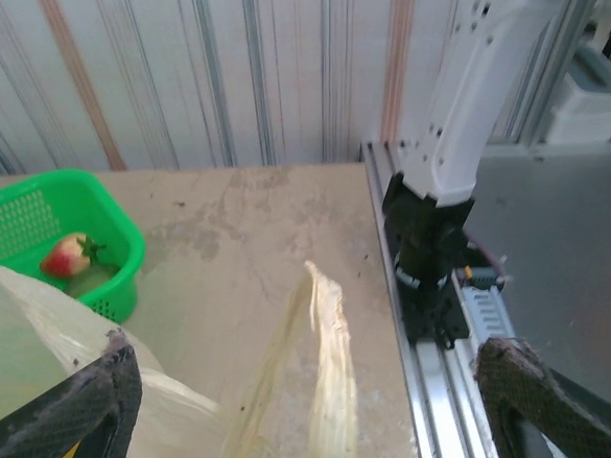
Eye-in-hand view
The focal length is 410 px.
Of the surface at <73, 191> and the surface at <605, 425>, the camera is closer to the surface at <605, 425>.
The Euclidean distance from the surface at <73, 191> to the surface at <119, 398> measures 22.0 in.
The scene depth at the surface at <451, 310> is 18.8 in.
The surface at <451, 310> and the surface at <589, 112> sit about 18.6 in from each other.
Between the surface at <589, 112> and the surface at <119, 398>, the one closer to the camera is the surface at <119, 398>.
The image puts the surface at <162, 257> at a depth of 22.4 in.
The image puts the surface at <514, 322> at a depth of 18.7 in.
